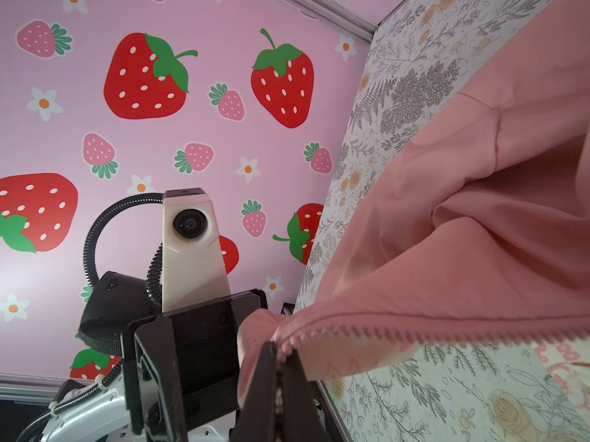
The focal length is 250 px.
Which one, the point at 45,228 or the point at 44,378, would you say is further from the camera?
the point at 44,378

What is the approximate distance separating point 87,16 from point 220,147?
0.36 metres

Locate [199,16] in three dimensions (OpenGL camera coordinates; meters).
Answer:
(-0.222, 0.444, -0.553)

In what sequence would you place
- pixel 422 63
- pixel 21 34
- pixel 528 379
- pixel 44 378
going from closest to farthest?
pixel 528 379
pixel 422 63
pixel 21 34
pixel 44 378

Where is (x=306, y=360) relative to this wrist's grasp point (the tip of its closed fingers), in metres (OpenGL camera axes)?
(0.012, -0.005, -0.009)

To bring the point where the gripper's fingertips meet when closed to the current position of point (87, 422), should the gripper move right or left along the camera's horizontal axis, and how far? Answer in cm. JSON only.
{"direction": "left", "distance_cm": 23.5}

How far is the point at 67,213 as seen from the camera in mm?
533

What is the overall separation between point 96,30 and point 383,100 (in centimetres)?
62.3

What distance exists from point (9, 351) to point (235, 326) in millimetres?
751

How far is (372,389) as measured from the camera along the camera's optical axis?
35.2 cm

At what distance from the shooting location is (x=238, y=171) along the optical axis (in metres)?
0.63

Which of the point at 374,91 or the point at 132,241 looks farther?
the point at 132,241

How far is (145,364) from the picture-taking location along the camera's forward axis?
0.440 feet

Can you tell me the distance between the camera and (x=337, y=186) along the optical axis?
0.60 meters

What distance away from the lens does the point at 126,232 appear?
1.885 feet

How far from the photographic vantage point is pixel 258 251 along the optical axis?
2.222 feet

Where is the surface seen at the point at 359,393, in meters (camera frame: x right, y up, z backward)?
(0.093, -0.235, -0.372)

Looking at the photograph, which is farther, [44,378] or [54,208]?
[44,378]

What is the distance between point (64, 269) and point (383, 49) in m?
0.86

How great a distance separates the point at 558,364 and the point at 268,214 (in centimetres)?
55.6

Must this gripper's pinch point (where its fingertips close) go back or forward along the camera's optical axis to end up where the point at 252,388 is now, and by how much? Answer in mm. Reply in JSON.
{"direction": "back", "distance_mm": 25}

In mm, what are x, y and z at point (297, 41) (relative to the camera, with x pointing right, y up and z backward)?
(5, 428, -624)

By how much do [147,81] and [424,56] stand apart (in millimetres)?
566

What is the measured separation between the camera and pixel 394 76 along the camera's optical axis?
486 mm

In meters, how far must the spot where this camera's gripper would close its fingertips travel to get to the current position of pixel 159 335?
0.08

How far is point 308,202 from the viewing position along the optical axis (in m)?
0.70

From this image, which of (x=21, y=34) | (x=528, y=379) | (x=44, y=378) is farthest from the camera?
(x=44, y=378)
